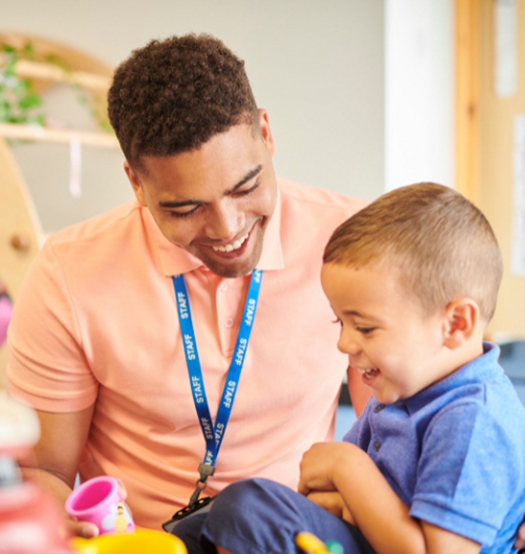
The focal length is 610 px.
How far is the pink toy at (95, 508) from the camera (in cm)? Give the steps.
Opposite edges: (65, 509), (129, 509)
Actual size ≈ 8.9 cm
Size in pixels = 129 - 65 = 64 px
Distance from the camera = focal length × actual size / size in pixels = 610 × 8.9 / 64 = 84.8 cm
